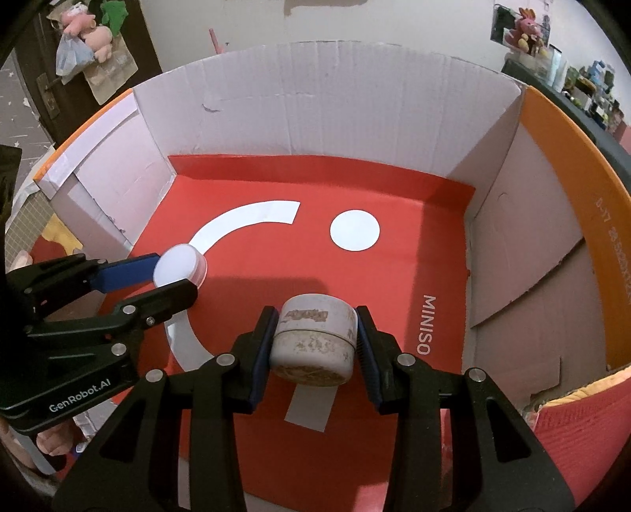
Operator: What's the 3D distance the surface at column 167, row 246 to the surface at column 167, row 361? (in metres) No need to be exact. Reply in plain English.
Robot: The distance from the surface at column 167, row 246 to the surface at column 167, row 361 is 0.09 metres.
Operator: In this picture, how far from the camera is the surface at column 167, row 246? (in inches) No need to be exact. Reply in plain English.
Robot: Measured from the camera, the surface at column 167, row 246 is 7 inches away.
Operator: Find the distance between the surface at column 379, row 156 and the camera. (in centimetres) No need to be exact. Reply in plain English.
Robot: The surface at column 379, row 156 sits 14 centimetres from the camera.
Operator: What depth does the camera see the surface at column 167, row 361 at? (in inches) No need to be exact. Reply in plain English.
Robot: The surface at column 167, row 361 has a depth from the camera of 5 inches.
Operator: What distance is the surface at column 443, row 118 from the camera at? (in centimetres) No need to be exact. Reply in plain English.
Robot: The distance from the camera to the surface at column 443, row 118 is 11 centimetres.
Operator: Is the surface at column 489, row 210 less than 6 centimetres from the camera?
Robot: no
